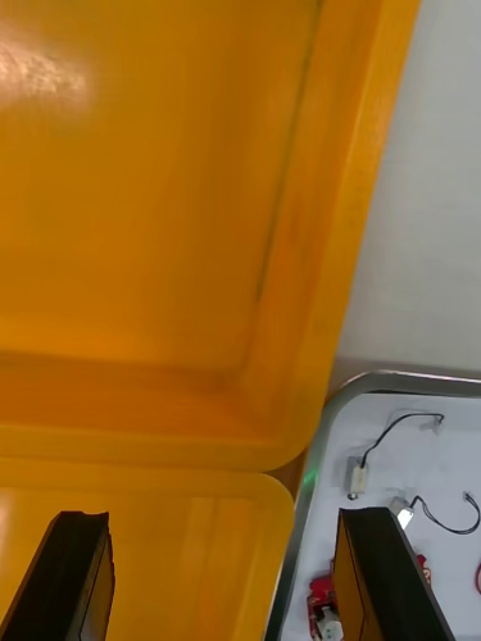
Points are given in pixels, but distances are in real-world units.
- Based on this photo, what's the distance between point (407,30) and point (78,172)? Answer in a sentence.
- In the real scene, point (407,30) and point (78,172) are separated by 0.160 m, point to point.
- How far off is point (105,80) from point (18,457)? Answer in a sentence.
- Point (105,80) lies at a distance from point (18,457) of about 0.176 m.
- Let me know the depth of point (101,50). Tell me briefly.
- Point (101,50) appears at a camera distance of 0.228 m.
- depth of point (399,49)
Answer in a sentence.
- From the viewpoint of this photo, point (399,49) is 0.194 m away.
- Depth to point (18,457), please. Tell me briefly.
- The depth at point (18,457) is 0.214 m.
- is point (407,30) closer than 0.29 m to the camera
(Y/N)
- Y.
- How far does the camera sit from point (92,114)? Answer in a sentence.
- The distance from the camera to point (92,114) comes out to 0.236 m.
- I want to know how far point (78,172) is from the camera. Tell me briefly.
- Point (78,172) is at a depth of 0.243 m.
